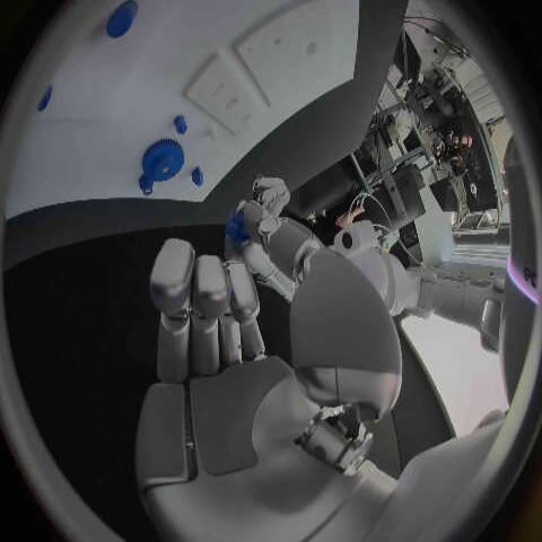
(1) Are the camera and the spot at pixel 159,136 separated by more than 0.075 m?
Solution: Yes
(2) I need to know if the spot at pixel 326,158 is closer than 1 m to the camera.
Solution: Yes
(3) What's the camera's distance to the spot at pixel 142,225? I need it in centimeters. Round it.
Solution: 27 cm
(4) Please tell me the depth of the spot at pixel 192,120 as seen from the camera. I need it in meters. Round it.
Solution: 0.14 m
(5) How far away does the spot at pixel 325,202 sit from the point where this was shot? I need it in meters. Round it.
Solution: 1.42 m
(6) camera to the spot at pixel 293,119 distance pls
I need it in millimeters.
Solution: 234 mm
